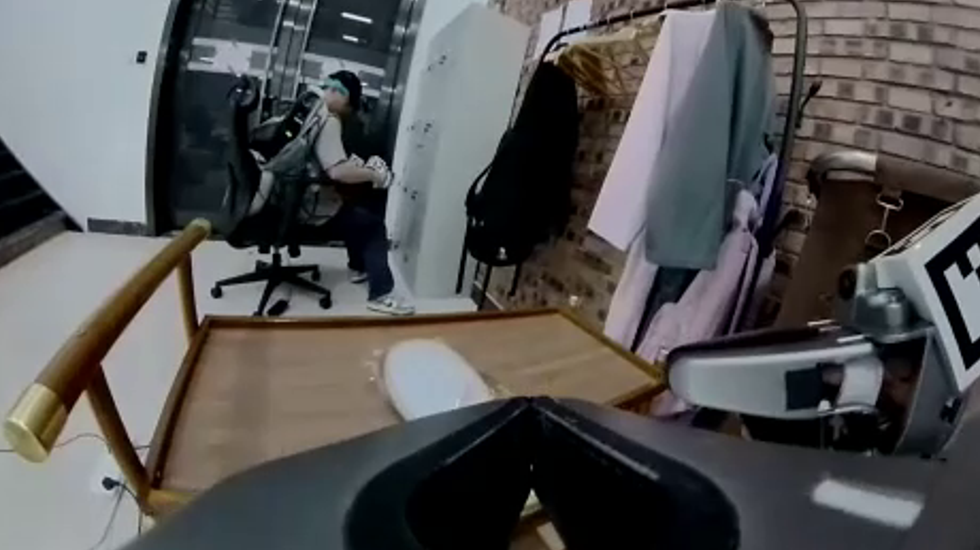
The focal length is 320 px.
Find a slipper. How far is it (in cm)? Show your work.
Position in the image: (437, 376)
Edges: (382, 387), (469, 365)
Size in the image = √((469 − 382)² + (387 − 365)²) = 90 px
Physical size ≈ 10.6 cm
Depth = focal length × physical size / size in the image = 320 × 10.6 / 90 = 37.7 cm
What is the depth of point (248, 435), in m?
0.220
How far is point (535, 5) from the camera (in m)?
1.780
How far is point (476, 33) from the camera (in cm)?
164.7
